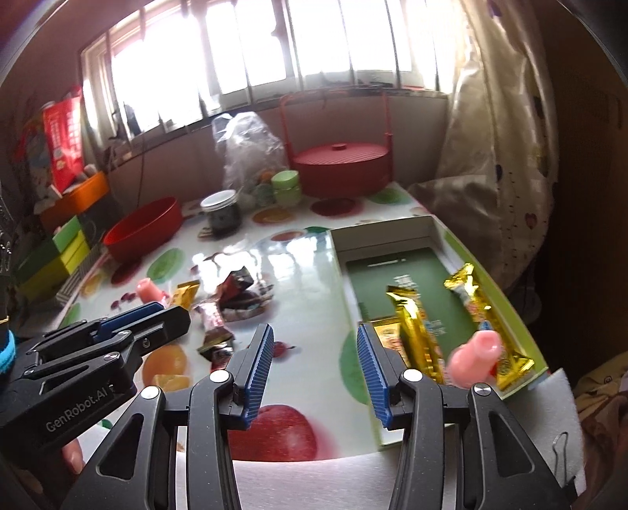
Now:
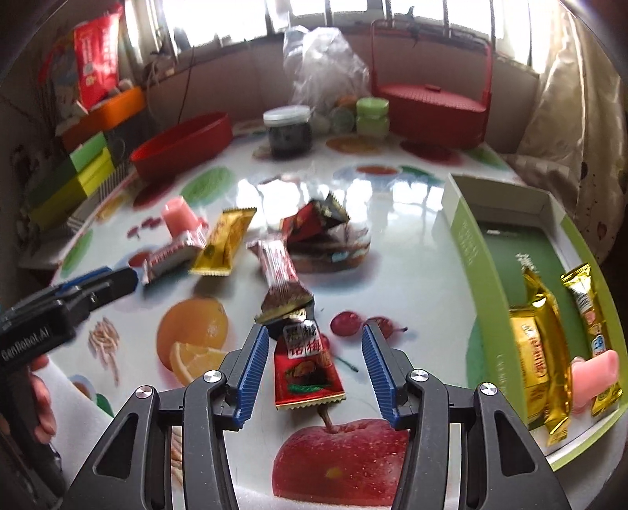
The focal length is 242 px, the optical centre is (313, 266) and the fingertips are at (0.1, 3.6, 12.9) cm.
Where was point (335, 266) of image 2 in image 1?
[250, 313]
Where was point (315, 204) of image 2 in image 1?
[232, 274]
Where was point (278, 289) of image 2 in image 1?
[211, 332]
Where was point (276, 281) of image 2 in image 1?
[210, 328]
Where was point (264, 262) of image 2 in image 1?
[203, 317]
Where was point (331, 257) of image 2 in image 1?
[247, 308]
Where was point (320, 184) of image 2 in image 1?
[247, 254]
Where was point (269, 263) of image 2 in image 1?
[205, 318]
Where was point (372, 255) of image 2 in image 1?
[274, 302]
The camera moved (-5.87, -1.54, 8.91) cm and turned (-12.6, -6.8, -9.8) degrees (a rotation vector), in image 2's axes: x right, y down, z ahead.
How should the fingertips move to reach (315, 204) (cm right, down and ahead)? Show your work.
In image 1: (232, 274)
Lens distortion: too large to triangulate
Depth ≈ 18.7 cm
Right of the camera = (x − centre x) × depth ÷ focal length = (315 − 313) × 18.7 ÷ 242 = 0.2 cm
Down from the camera = (y − centre y) × depth ÷ focal length = (204 − 266) × 18.7 ÷ 242 = -4.8 cm
From the fingertips = (right, down, depth) − fingertips = (0.2, -4.8, 18.7) − (0.1, 3.6, 12.9) = (0.1, -8.4, 5.8) cm
If I closed now, would that point be between the fingertips? no
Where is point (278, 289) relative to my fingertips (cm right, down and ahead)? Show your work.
In image 1: (211, 332)
Lens distortion: too large to triangulate
Depth ≈ 15.3 cm
Right of the camera = (x − centre x) × depth ÷ focal length = (278 − 313) × 15.3 ÷ 242 = -2.2 cm
Down from the camera = (y − centre y) × depth ÷ focal length = (289 − 266) × 15.3 ÷ 242 = 1.5 cm
From the fingertips = (right, down, depth) − fingertips = (-2.2, 1.5, 15.3) − (0.1, 3.6, 12.9) = (-2.3, -2.1, 2.4) cm
If I closed now, would that point be between the fingertips? no
